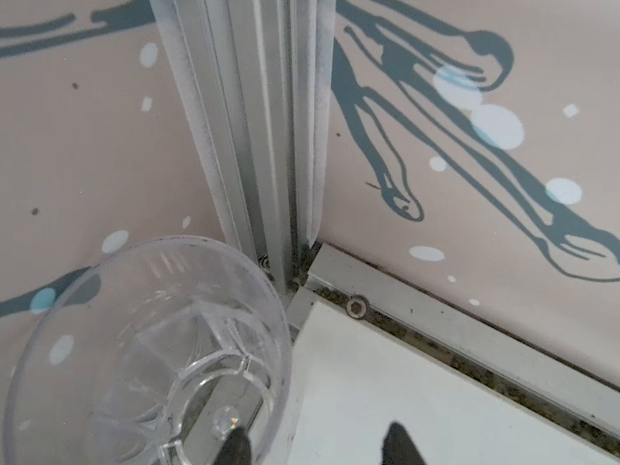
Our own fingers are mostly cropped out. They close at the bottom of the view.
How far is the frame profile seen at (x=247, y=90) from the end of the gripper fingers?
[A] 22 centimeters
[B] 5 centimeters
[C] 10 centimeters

[C] 10 centimeters

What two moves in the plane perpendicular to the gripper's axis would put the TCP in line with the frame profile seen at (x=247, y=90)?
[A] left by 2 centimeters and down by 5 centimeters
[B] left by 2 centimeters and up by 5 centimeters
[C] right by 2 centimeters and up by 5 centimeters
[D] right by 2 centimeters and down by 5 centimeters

[B] left by 2 centimeters and up by 5 centimeters

